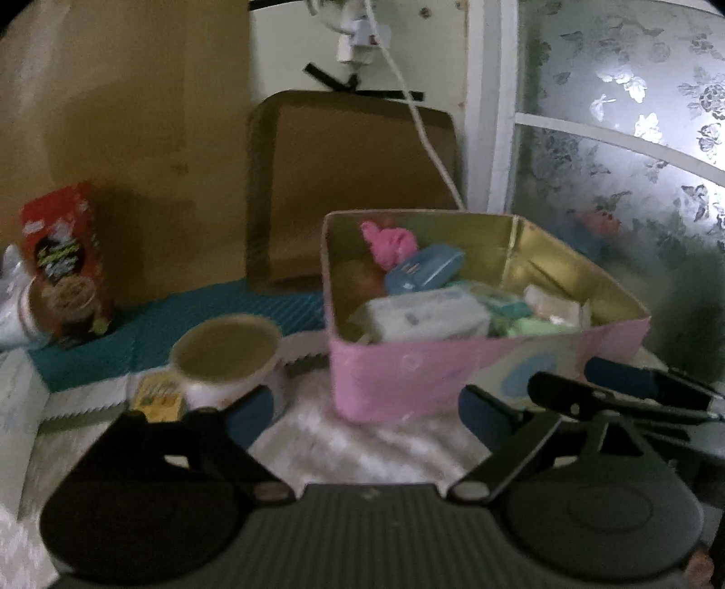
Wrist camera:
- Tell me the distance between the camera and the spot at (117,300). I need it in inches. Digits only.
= 14.8
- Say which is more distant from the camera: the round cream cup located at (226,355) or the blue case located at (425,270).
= blue case
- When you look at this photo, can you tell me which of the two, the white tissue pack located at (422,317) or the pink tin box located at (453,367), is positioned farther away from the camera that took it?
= white tissue pack
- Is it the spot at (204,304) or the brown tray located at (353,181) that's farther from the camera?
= brown tray located at (353,181)
